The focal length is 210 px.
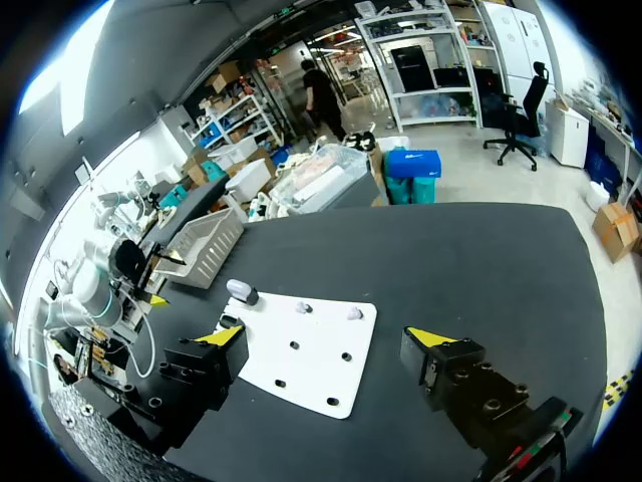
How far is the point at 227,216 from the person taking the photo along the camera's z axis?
0.538 metres

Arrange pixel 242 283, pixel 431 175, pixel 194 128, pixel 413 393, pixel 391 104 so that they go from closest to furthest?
pixel 413 393 < pixel 242 283 < pixel 431 175 < pixel 391 104 < pixel 194 128

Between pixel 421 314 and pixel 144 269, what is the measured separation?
0.511 m

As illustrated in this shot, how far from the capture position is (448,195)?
4.663ft

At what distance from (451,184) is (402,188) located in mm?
628

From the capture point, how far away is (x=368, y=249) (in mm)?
357

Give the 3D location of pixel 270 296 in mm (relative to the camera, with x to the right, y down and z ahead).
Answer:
(-99, 80, 365)

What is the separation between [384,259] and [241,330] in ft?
0.893

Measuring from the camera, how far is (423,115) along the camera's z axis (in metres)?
2.280

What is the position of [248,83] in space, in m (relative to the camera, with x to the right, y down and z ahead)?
(-1.240, -2.705, 2.436)

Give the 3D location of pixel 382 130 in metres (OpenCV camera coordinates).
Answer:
(0.887, -1.894, 2.809)

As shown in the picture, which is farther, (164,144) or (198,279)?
(164,144)

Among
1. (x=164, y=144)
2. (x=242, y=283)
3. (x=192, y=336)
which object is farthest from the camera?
(x=164, y=144)

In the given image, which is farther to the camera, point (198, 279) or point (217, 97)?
point (217, 97)

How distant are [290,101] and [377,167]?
9.826 feet

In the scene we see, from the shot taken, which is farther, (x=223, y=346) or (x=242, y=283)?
(x=242, y=283)

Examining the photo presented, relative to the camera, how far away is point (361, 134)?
4.079 ft

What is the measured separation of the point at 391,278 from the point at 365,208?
0.188m

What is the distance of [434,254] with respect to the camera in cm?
29.5

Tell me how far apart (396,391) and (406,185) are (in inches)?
50.65

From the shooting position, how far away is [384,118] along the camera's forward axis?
3.157m

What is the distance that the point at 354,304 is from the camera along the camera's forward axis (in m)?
0.290

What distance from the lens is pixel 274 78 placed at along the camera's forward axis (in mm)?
2593
